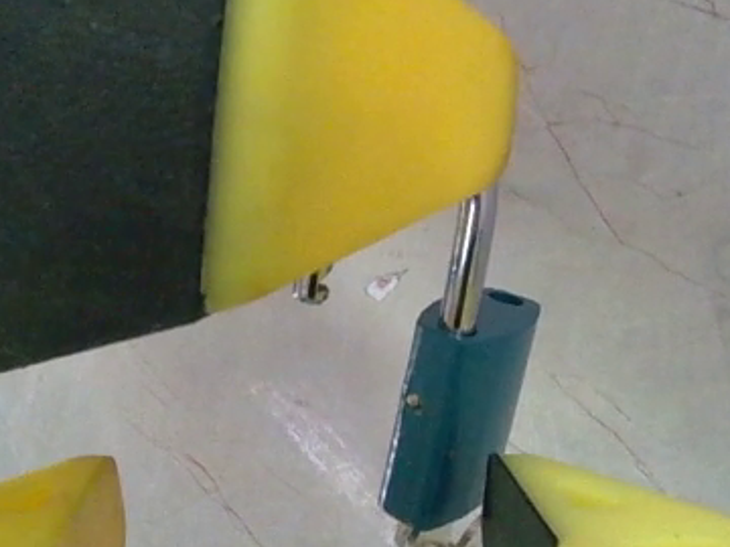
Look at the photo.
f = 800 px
To crop the blue padlock out of this picture while leaving the black-bodied wedge in, which edge, left or right, should the crop come from?
right
Suppose the black-bodied wedge is to be moved into the blue padlock's column of the photo. Is the needed shift toward the right?
yes
